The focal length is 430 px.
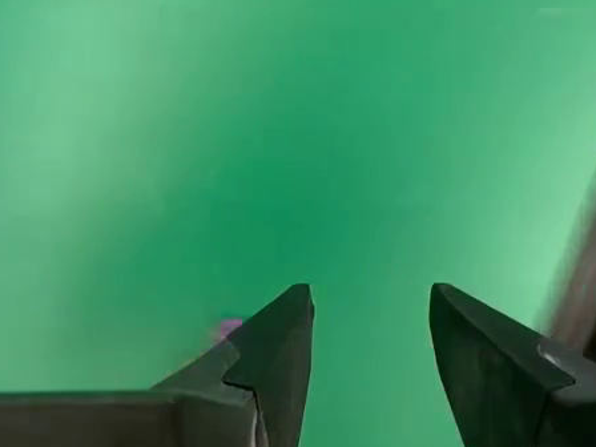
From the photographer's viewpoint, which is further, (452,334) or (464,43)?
(464,43)

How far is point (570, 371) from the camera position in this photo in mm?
59

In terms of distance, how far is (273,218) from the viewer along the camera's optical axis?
0.141 meters

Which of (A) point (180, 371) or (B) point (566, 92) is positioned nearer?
(A) point (180, 371)

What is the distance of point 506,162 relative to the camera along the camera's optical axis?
0.523 ft

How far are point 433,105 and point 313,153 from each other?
1.82 inches

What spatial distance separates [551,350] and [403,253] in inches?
3.41

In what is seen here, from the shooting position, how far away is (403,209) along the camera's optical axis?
0.492 feet

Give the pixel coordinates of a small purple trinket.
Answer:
[224, 327]

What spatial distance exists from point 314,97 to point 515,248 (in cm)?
10.0

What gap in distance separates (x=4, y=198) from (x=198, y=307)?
0.059 meters

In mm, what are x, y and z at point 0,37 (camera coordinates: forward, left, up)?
(112, 73, 46)

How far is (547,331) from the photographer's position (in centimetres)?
17.6

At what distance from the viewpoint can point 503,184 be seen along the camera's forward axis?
0.525 ft

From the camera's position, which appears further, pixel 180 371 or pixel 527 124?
pixel 527 124

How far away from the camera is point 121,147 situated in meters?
0.122

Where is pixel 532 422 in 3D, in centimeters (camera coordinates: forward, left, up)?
(5.8, -3.4, -2.9)

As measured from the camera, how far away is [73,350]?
128 mm
